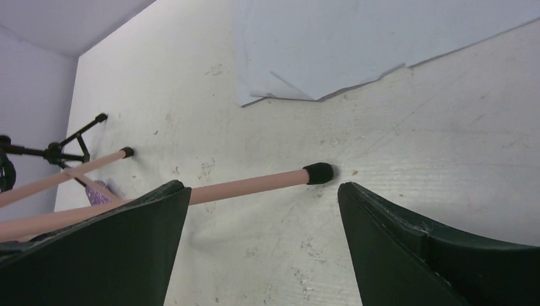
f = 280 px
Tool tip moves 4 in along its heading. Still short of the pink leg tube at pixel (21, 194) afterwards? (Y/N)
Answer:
N
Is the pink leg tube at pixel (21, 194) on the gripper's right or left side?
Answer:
left
